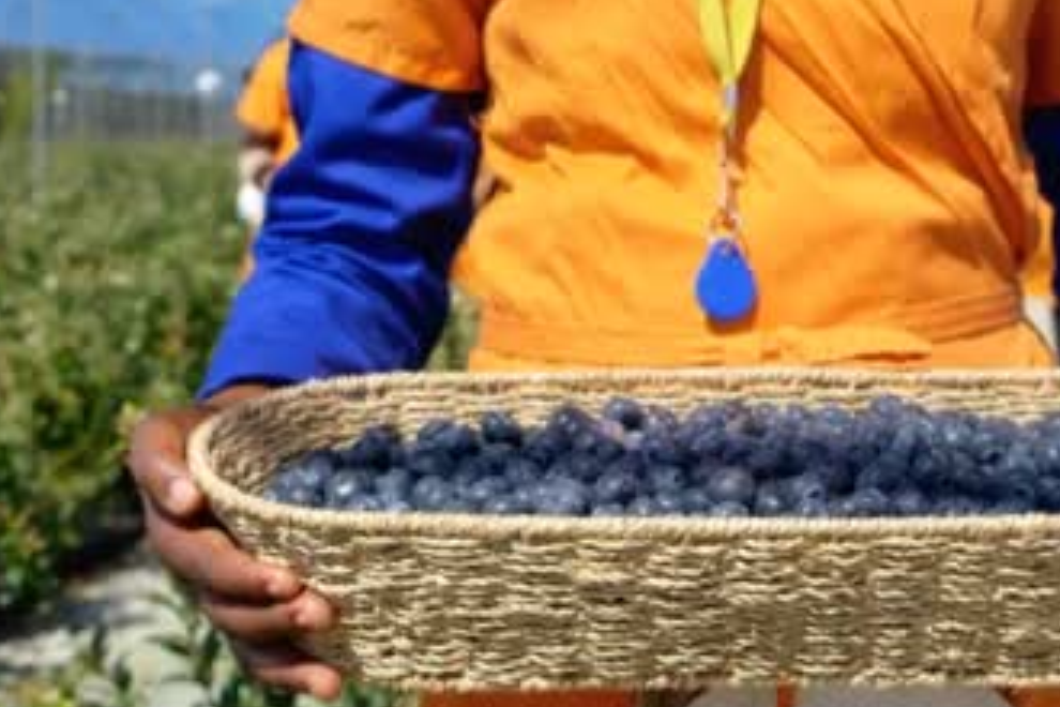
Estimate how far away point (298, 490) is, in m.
1.15
